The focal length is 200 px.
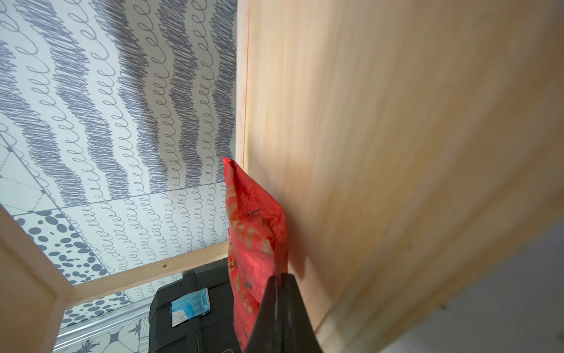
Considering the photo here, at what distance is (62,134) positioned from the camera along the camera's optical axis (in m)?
0.246

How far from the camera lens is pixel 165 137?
299mm

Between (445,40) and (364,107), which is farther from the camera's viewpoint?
(364,107)

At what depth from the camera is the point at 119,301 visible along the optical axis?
514 millimetres

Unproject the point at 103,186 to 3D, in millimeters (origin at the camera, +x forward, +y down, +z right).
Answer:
(308, 20, -275)

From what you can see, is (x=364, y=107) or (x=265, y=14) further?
(x=265, y=14)

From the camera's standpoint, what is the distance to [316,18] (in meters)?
0.076

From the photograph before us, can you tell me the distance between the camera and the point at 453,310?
6.5cm

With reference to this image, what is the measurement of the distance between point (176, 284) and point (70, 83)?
0.385 m

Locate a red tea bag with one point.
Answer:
(253, 220)

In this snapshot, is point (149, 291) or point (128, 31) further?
point (149, 291)

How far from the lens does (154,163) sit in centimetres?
31.7

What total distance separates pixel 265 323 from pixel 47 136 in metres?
0.342

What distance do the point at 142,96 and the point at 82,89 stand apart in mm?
58

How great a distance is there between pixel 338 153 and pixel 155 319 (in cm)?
49.0

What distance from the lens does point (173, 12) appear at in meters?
0.219

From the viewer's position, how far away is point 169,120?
0.941ft

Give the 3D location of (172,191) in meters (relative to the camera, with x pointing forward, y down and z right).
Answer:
(0.366, 0.033, -0.198)
